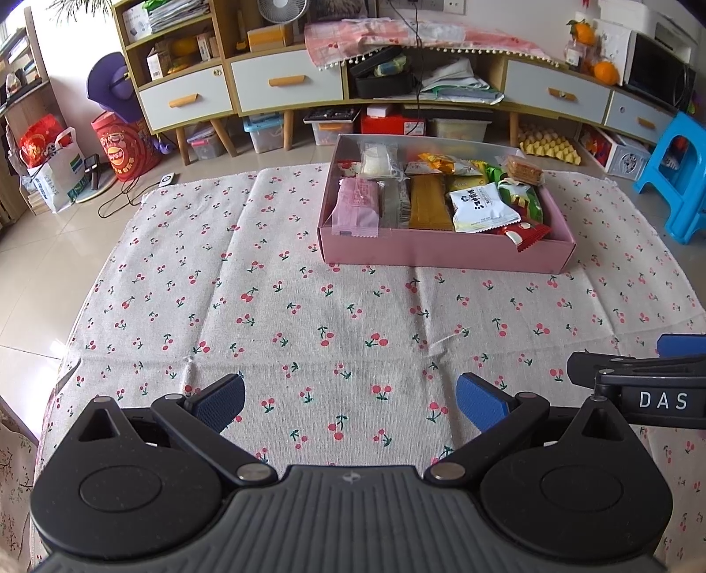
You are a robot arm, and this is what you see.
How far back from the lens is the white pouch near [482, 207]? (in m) 0.285 m
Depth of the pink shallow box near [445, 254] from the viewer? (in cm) 29.0 cm
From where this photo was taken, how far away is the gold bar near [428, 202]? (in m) 0.312 m
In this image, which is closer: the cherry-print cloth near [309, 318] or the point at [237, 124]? the cherry-print cloth near [309, 318]
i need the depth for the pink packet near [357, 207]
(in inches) 10.7 in
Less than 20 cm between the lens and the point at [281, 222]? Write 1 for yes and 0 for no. 0
